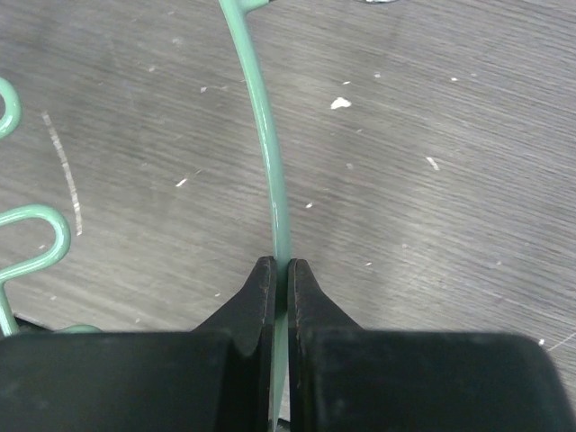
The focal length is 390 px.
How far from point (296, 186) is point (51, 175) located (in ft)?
0.500

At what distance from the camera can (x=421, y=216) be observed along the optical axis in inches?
8.99

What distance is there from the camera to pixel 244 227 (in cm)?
23.5

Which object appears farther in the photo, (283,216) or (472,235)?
(472,235)

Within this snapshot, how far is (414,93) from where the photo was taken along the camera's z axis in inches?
8.98

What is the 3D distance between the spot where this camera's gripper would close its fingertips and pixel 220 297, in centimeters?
9.9

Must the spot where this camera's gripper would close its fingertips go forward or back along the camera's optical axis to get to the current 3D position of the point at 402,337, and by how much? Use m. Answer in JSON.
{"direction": "back", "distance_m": 0.115}

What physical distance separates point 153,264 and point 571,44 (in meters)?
0.278

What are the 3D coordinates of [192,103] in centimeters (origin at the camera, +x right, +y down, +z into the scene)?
(-5.8, -6.8, 23.6)

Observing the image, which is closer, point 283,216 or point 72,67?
point 283,216

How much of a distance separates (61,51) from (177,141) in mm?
93

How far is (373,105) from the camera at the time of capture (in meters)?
0.230

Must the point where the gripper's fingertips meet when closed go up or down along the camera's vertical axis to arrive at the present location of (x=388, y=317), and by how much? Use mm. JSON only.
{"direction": "down", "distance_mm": 40}

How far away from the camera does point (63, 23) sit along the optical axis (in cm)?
24.0

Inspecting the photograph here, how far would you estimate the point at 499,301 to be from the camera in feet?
0.742

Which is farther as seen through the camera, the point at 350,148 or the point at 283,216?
the point at 350,148

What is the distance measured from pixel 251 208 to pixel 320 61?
96 millimetres

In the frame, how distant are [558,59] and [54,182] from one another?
310 millimetres

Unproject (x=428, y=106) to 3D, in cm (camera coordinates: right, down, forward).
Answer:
(8.3, -6.4, 22.8)

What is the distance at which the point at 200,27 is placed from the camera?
23.5 cm

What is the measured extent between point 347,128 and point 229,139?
2.80 inches

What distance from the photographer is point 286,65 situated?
23.2 centimetres

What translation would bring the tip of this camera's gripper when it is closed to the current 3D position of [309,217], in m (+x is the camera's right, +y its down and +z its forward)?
(0.015, -0.019, 0.083)

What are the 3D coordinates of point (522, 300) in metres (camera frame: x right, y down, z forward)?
(0.138, 0.049, 0.225)

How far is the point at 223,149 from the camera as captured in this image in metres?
0.235
